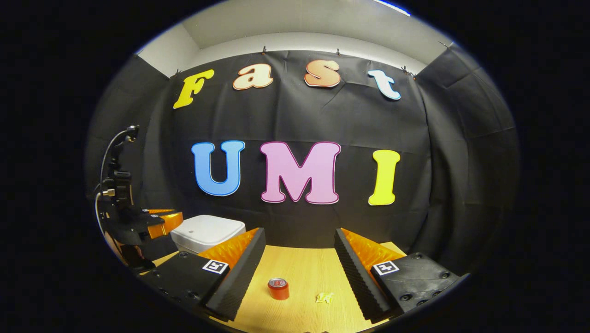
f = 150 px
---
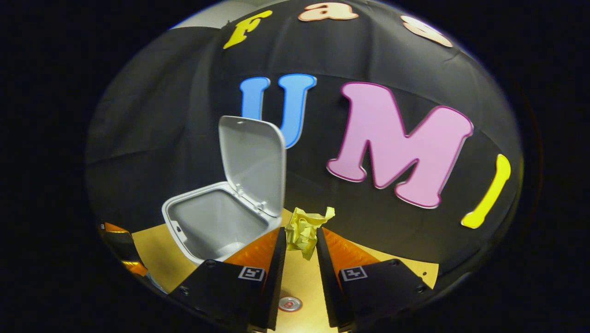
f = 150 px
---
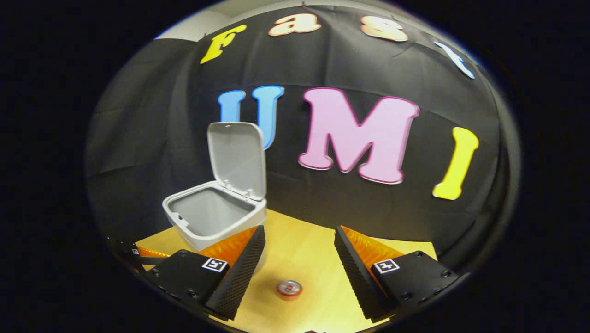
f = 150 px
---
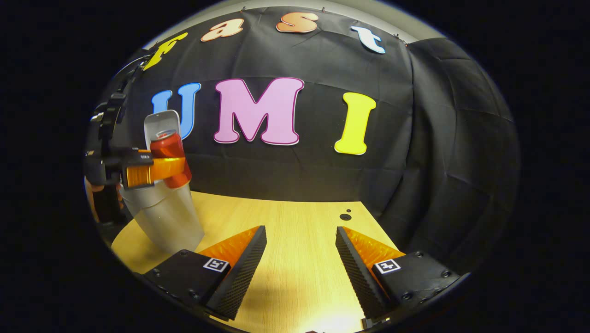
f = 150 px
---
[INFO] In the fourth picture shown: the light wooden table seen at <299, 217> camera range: 608 mm
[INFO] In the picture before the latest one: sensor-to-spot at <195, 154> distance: 619 mm
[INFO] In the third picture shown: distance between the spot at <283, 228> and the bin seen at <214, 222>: 307 mm
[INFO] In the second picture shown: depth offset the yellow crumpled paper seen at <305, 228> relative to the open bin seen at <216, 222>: -245 mm
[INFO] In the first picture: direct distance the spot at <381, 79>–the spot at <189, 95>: 1172 mm
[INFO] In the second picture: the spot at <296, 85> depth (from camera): 376 mm
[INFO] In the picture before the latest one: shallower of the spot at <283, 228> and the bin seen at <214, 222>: the bin seen at <214, 222>
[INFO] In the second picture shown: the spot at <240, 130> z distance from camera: 243 mm
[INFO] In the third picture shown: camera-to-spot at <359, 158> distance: 437 mm
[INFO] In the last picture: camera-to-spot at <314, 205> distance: 706 mm
